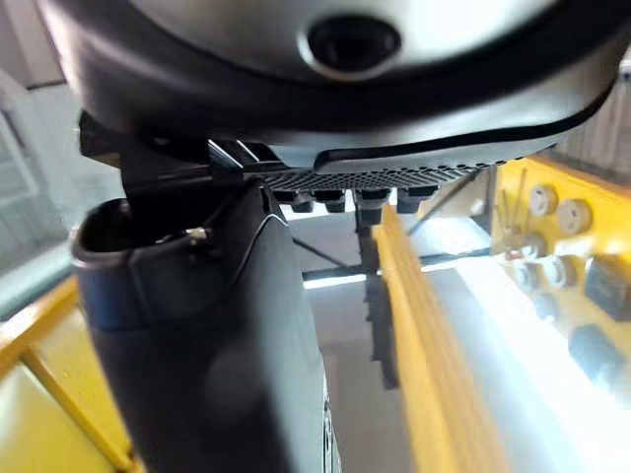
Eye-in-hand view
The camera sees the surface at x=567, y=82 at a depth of 1.8 inches.
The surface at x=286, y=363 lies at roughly 2.8 inches from the camera.
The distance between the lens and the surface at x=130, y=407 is 2.0 inches.
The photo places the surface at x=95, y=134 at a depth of 2.4 inches.
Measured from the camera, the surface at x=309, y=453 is 3.4 inches away.
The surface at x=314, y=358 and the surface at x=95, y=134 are 3.6 inches apart.
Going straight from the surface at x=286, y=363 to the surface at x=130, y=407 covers 1.2 inches.
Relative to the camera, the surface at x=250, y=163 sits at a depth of 2.8 inches.
